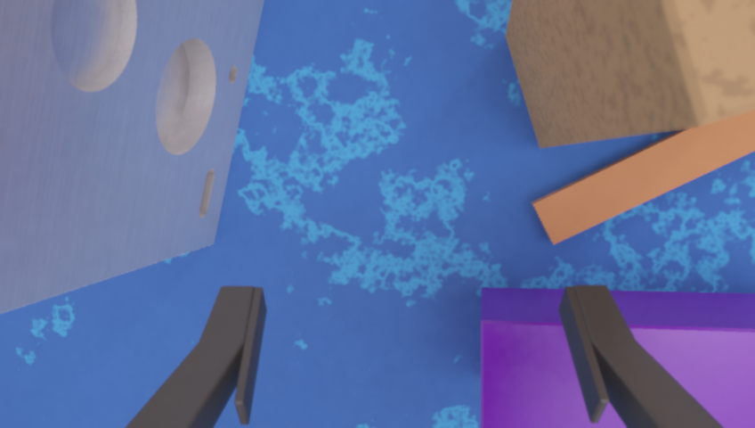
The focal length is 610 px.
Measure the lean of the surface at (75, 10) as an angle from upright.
0 deg
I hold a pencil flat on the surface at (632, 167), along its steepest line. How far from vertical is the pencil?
90 deg
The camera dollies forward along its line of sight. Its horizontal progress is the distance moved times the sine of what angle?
11 deg
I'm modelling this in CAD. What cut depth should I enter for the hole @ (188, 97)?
1 cm
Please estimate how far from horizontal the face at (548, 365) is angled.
0 deg
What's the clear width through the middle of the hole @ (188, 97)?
4 cm
